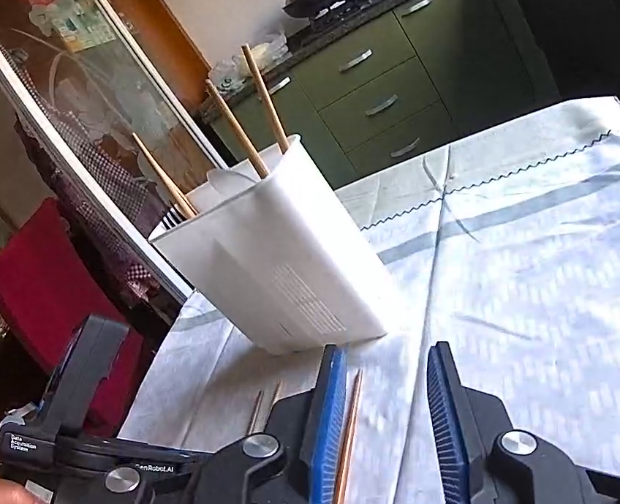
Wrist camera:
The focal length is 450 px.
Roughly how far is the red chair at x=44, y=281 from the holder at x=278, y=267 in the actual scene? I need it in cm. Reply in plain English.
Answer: Roughly 105.0 cm in a straight line.
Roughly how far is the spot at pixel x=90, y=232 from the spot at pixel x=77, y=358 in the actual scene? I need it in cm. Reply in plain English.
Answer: Roughly 123.7 cm in a straight line.
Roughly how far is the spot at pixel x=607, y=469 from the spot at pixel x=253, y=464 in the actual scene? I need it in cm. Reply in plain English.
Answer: Roughly 19.5 cm in a straight line.
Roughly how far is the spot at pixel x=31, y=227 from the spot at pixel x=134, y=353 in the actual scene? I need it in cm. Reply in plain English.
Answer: Roughly 53.4 cm in a straight line.
